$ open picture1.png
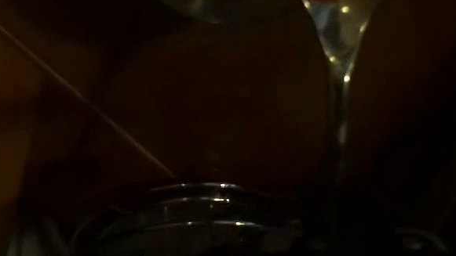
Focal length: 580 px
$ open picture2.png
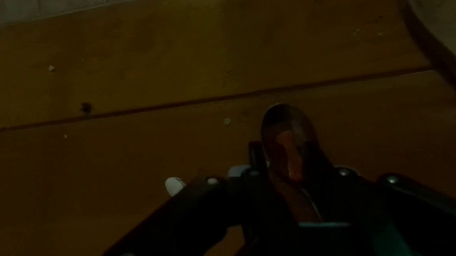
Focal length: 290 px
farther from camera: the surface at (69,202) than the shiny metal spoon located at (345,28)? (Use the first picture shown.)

Yes.

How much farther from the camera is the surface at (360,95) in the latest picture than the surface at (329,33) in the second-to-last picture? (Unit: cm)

3.8 cm.

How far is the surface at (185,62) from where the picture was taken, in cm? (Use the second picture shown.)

20.2 cm.

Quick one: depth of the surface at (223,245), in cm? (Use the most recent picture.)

19.5 cm.

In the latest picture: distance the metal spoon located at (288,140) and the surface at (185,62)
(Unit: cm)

9.0 cm.

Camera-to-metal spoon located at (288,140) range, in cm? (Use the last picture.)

17.7 cm.

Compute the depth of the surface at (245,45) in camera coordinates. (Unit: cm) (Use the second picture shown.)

19.5 cm.

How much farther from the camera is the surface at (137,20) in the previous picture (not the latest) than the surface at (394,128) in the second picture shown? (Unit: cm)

5.9 cm.

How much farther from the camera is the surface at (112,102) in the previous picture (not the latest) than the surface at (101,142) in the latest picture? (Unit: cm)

6.0 cm.

